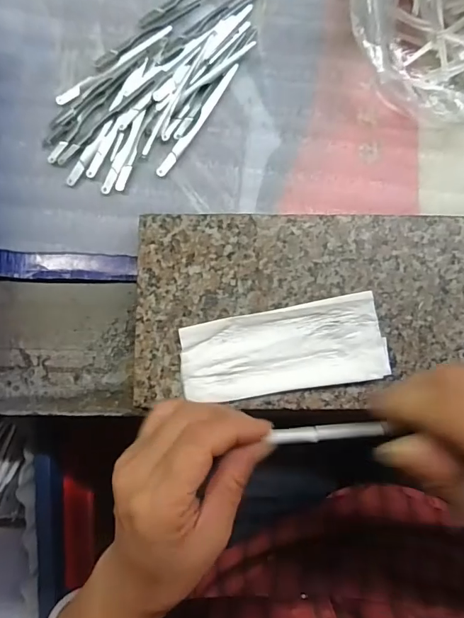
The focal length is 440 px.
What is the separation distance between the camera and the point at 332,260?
11.78 inches

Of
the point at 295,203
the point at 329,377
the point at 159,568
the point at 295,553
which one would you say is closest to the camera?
the point at 159,568

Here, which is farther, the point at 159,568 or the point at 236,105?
the point at 236,105

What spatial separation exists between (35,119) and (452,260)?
1.066ft

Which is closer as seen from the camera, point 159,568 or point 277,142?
point 159,568

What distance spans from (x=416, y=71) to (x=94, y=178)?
0.257 metres

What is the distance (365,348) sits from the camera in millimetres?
288

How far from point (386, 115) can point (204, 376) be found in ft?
0.780

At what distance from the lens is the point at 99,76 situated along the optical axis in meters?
0.342

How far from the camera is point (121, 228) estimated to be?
0.335 metres

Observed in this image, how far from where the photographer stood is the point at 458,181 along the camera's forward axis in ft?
1.085

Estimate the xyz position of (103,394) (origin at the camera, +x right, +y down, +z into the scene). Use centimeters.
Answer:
(-9.7, 6.4, 32.7)

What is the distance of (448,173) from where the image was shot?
0.331 m

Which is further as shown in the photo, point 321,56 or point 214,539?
point 321,56

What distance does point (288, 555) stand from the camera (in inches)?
14.69

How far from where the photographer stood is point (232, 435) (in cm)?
22.0

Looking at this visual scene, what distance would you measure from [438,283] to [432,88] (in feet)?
0.499

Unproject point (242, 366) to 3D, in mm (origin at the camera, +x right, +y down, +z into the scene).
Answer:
(7, 38, 291)

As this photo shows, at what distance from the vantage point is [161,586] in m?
0.218

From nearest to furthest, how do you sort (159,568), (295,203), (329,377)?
(159,568) < (329,377) < (295,203)

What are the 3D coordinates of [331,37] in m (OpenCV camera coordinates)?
(0.078, -0.211, 0.347)

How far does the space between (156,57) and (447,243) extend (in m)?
0.254

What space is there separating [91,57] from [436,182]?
11.08 inches
